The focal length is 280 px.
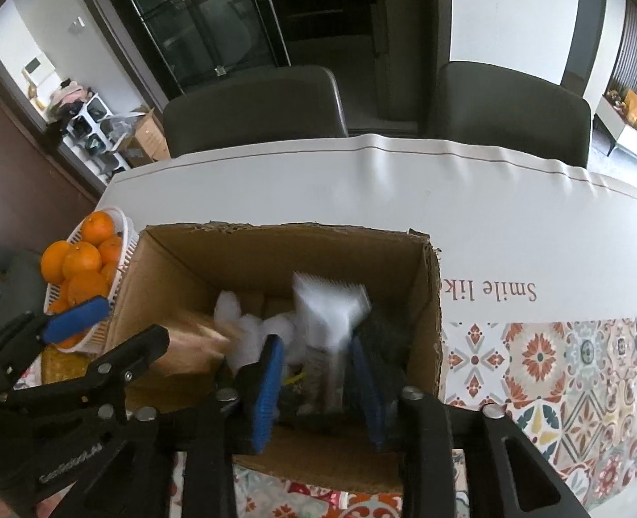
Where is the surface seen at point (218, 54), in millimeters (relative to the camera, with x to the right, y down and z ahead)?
(-500, -1043, 1040)

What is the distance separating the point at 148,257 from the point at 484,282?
14.00 inches

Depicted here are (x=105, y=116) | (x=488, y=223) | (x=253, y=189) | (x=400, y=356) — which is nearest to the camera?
(x=400, y=356)

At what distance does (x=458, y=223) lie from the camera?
0.323 m

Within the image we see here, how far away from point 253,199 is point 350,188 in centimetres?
14.6

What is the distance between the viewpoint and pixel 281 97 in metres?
0.401

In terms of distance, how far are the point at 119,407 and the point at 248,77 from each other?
1.607ft

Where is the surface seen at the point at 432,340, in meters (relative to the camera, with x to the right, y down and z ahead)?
(0.063, 0.045, 0.137)

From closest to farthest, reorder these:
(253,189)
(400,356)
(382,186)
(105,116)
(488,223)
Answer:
1. (400,356)
2. (488,223)
3. (382,186)
4. (253,189)
5. (105,116)

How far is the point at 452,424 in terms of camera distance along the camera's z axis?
2.52 inches

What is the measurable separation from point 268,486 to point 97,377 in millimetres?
249

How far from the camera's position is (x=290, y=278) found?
0.244m

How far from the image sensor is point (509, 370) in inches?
9.09

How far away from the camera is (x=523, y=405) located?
0.208m

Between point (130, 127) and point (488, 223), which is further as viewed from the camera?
point (130, 127)

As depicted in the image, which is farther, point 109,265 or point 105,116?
point 105,116

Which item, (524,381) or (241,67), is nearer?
(524,381)

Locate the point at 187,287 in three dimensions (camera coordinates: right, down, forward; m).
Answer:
(-0.140, 0.030, 0.270)

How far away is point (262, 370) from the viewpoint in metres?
0.090

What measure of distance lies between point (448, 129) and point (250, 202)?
357mm

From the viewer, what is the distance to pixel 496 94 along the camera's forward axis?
34.4 centimetres

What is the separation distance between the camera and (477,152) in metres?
0.369

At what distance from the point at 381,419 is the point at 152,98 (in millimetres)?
1742
